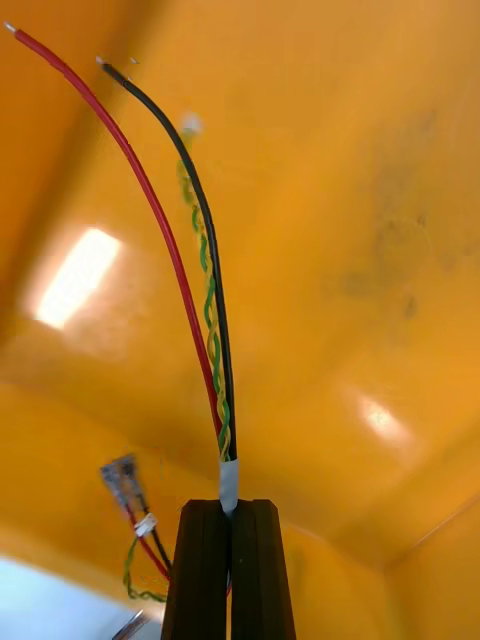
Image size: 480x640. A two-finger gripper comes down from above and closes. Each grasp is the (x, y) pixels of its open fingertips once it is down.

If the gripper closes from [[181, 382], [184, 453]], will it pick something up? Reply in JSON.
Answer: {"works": false, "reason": "misses"}

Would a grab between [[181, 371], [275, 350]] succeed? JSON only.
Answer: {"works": true}

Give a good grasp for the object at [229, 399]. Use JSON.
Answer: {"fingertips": [[197, 367], [258, 353]]}

